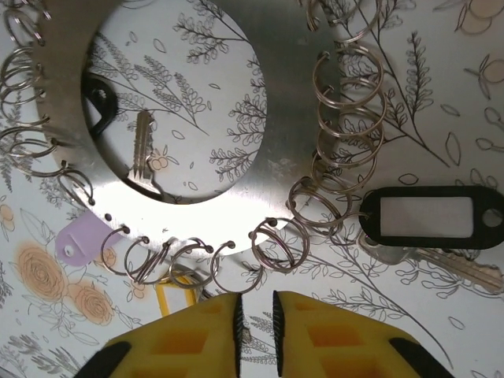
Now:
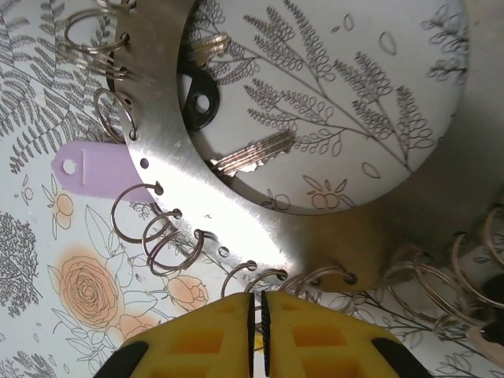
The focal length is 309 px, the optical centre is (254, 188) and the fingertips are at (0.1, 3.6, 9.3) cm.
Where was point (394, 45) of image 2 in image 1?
[163, 46]
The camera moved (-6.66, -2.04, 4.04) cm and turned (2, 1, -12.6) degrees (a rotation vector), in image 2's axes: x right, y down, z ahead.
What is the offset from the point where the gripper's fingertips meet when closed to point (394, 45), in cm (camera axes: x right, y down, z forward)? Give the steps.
Same point in image 1: (163, 46)
Lens distortion: small
With the camera's turn undone = (163, 46) rotated by (-2, -1, 12.6) degrees = (190, 42)
Parallax in x = 190 - 394 = -204 px
Pixels from centre = 190 - 254 = -64 px
Depth = (focal length * move right - pixels from centre * move ahead) / parallax = (309 * (-6.66) - (-64) * 4.04) / (-204) = (-2057.94 - (-258.56)) / (-204) = -1799.38 / (-204) = 8.8 cm
Right of the camera = (x - centre x) * depth / focal length = (394 - 254) * 8.8 / 309 = 4.0 cm
Down from the camera = (y - centre y) * depth / focal length = (45 - 188) * 8.8 / 309 = -4.1 cm
Offset = (right, down, depth) - fingertips = (4.0, -4.1, 8.8) - (0.1, 3.6, 9.3) = (3.9, -7.7, -0.5) cm
If I closed now, would that point be between the fingertips? no
